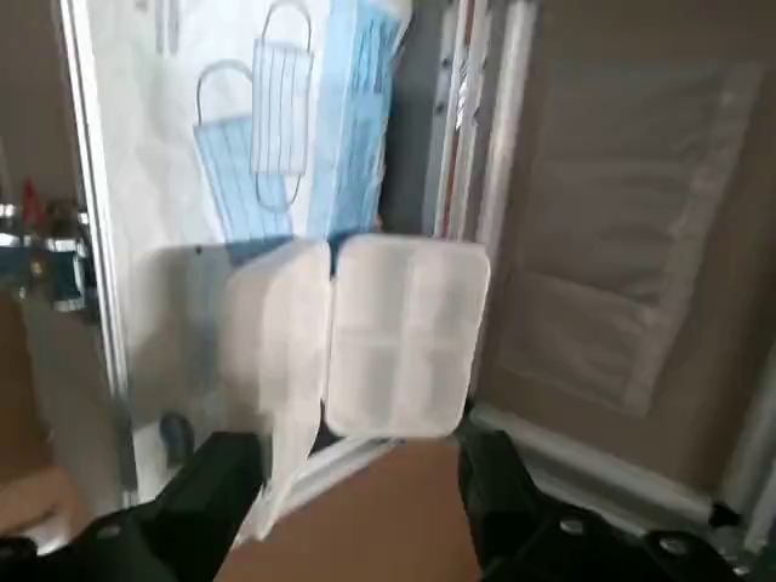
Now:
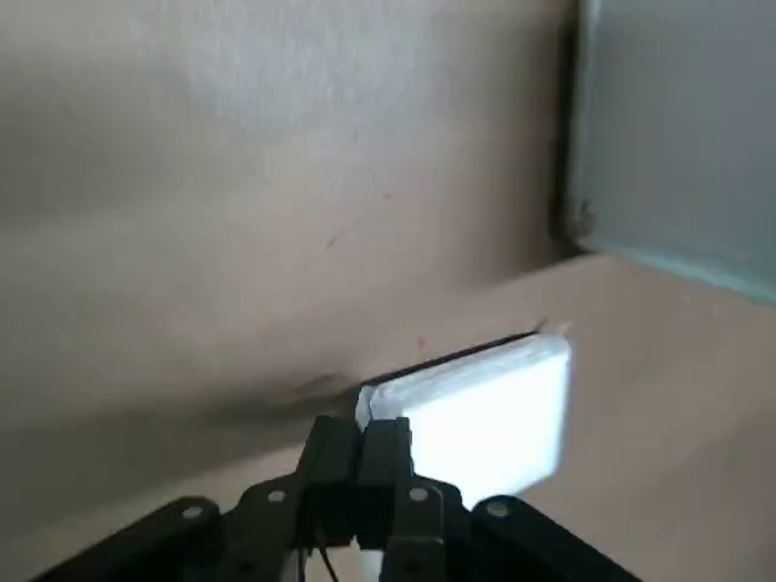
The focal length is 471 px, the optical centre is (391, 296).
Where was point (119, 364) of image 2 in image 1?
out of view
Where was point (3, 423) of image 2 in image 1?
out of view
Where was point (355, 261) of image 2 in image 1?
out of view
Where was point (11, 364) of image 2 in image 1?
out of view
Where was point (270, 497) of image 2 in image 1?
on the gripper
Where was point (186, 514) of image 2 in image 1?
on the gripper
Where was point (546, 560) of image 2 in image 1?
on the gripper
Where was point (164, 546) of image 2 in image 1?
on the gripper
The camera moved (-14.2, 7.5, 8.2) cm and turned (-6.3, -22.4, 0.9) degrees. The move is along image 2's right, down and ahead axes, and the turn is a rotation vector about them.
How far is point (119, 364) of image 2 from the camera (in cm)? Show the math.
Match in image 1: out of view, so can't triangulate
Depth ≈ 14.2 cm
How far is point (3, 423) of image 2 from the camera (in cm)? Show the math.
Match in image 1: out of view, so can't triangulate
Depth ≈ 13.3 cm
